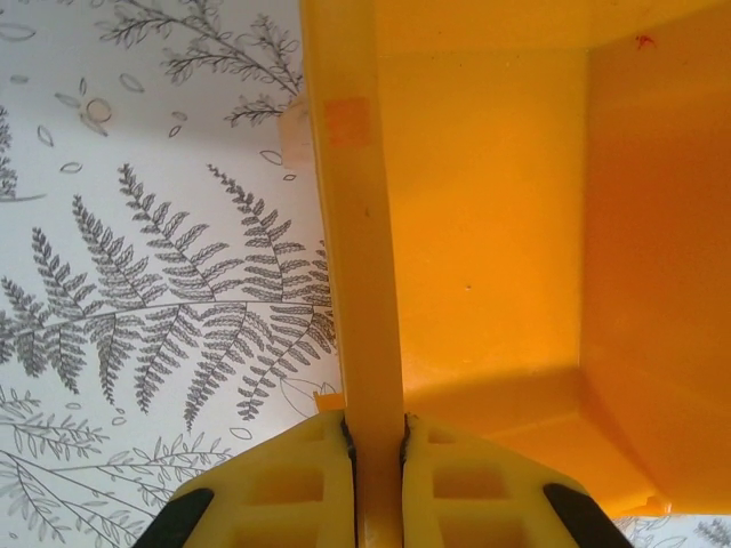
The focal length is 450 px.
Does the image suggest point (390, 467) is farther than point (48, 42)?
No

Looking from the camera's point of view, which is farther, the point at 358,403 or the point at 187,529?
the point at 358,403

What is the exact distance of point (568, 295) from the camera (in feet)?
0.576

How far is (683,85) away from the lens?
133mm

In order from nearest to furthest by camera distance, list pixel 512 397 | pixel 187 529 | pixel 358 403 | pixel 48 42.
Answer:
pixel 187 529 < pixel 358 403 < pixel 48 42 < pixel 512 397

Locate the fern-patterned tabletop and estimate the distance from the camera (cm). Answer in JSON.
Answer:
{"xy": [149, 285], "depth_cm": 16.3}

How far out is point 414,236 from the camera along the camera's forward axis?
0.158 m

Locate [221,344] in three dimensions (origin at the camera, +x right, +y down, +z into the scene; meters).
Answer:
(-0.057, 0.027, 0.171)

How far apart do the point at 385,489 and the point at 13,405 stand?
0.159 meters

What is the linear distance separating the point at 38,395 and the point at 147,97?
0.382ft

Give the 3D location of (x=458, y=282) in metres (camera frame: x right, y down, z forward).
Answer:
(0.033, 0.003, 0.164)

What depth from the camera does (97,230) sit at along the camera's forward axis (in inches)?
6.14

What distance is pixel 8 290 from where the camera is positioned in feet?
0.509

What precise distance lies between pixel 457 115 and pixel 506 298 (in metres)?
0.070

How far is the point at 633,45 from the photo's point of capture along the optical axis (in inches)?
5.68

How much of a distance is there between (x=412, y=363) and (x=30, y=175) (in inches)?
5.86

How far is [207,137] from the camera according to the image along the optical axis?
0.511 ft

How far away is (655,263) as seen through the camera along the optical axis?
0.487 ft
